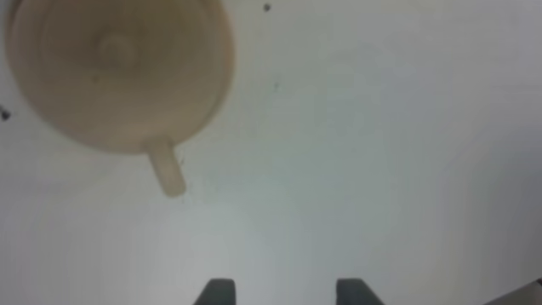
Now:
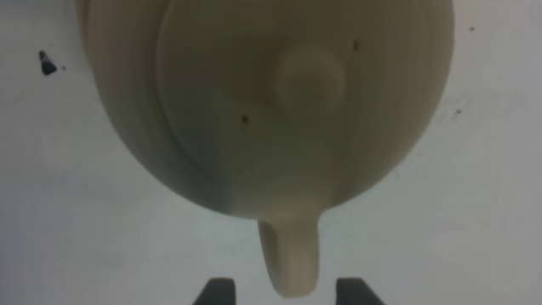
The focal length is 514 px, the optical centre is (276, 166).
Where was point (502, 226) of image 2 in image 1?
[354, 154]
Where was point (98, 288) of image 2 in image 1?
[72, 261]
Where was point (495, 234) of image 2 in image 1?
[352, 162]
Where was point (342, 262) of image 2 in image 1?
[248, 207]
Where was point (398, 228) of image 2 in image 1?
[280, 171]
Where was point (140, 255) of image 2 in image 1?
[98, 227]
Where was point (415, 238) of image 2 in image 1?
[295, 177]
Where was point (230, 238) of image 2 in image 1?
[159, 203]
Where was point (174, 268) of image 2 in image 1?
[125, 234]
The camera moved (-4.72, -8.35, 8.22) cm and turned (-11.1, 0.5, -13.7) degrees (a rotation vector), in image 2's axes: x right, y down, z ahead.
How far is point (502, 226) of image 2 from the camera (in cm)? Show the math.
Match in image 1: (354, 154)
Lens distortion: small
Corrected for the turn = (354, 154) rotated by (11.1, -0.5, 13.7) degrees = (364, 73)
Parallax in y = 73 - 226 = -153 px
Pixels from centre = 73 - 166 = -93 px
Depth = (focal length * move down - pixels from centre * move ahead) / parallax = (514 * (-8.35) - (-93) * 8.22) / (-153) = (-4291.9 - (-764.46)) / (-153) = -3527.44 / (-153) = 23.1 cm
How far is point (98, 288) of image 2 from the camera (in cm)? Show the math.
Match in image 1: (72, 261)
Lens distortion: small
Corrected for the turn = (72, 261) rotated by (11.1, -0.5, 13.7) degrees = (64, 110)
Parallax in y = 110 - 288 = -178 px
Pixels from centre = 110 - 166 = -56 px
Depth = (focal length * move down - pixels from centre * move ahead) / parallax = (514 * (-8.35) - (-56) * 8.22) / (-178) = (-4291.9 - (-460.32)) / (-178) = -3831.58 / (-178) = 21.5 cm
